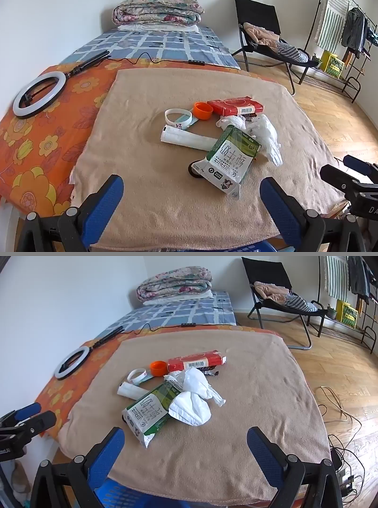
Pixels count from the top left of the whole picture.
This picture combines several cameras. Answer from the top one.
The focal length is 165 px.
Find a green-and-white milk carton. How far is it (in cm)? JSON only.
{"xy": [228, 160], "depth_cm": 27.7}
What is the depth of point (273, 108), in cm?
48.7
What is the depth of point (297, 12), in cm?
131.3
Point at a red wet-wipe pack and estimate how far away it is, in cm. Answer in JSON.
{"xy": [235, 105], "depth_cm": 38.9}
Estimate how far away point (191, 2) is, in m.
0.978
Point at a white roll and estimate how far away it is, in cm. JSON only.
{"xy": [183, 137], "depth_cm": 32.6}
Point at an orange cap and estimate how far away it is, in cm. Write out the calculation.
Location: (202, 110)
Edges: (192, 107), (212, 114)
Apparent size = sqrt((212 - 192)^2 + (114 - 107)^2) = 21 px
True size ≈ 4.7 cm
Depth = focal length * true size / apparent size = 165 * 4.7 / 21 = 36.9 cm
